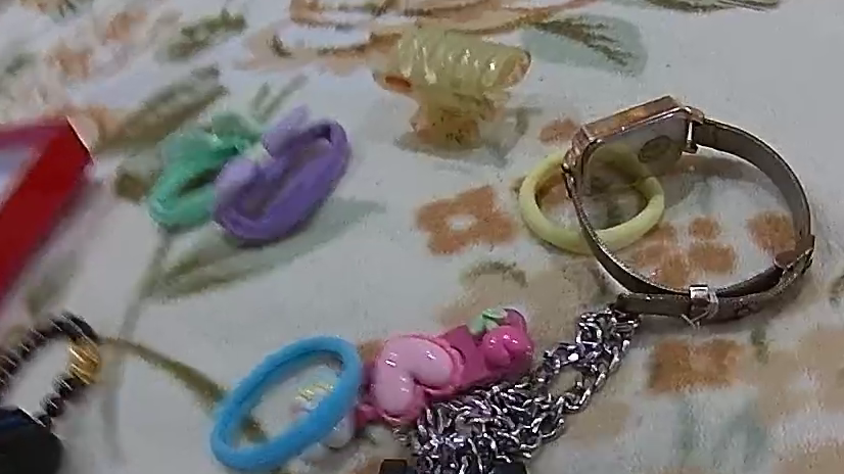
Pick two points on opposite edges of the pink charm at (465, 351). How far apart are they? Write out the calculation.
Real span: about 4.1 cm
Edge pixels: (361, 398), (526, 324)
Apparent span = sqrt((526 - 361)^2 + (398 - 324)^2) = 181 px
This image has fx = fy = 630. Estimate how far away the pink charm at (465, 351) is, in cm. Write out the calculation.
Distance = focal length * real span / apparent span = 630 * 4.1 / 181 = 14.3 cm
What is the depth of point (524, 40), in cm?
21.5
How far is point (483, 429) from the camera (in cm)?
13.3
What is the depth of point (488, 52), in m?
0.18
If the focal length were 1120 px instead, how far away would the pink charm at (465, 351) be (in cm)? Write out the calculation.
Distance = focal length * real span / apparent span = 1120 * 4.1 / 181 = 25.4 cm
